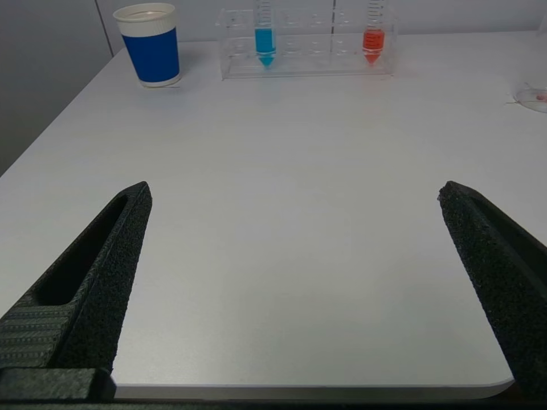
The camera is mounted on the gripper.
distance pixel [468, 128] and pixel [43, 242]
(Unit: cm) approximately 42.4 centimetres
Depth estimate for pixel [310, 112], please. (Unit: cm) approximately 43.6 centimetres
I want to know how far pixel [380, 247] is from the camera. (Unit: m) approximately 0.274 metres
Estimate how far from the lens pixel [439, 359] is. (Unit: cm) approximately 21.0 centimetres
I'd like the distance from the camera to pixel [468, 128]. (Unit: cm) approximately 39.6 centimetres
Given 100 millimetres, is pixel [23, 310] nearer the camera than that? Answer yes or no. yes
